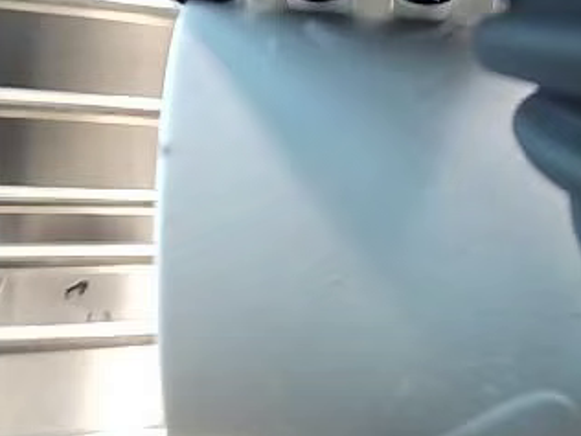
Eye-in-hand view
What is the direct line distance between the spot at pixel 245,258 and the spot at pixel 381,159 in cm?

About 2.4 centimetres.

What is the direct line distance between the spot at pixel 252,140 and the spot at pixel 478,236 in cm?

About 3.5 centimetres.

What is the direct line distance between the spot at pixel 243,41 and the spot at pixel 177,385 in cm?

About 5.2 centimetres.

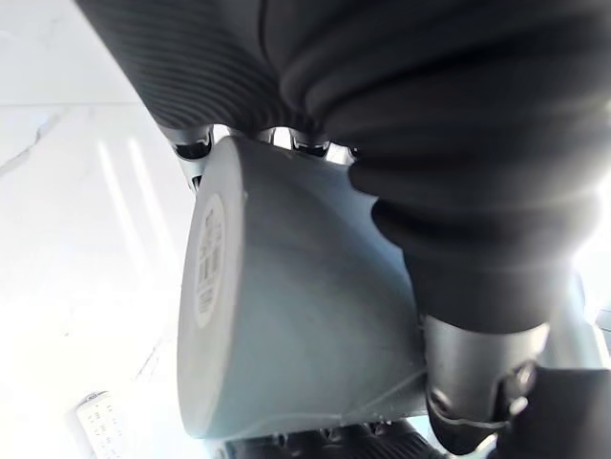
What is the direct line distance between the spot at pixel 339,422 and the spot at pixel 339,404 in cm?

About 0.7 centimetres.

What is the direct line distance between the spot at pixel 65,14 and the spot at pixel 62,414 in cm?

About 72.2 centimetres.

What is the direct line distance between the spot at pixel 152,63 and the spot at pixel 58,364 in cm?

About 71.6 centimetres.

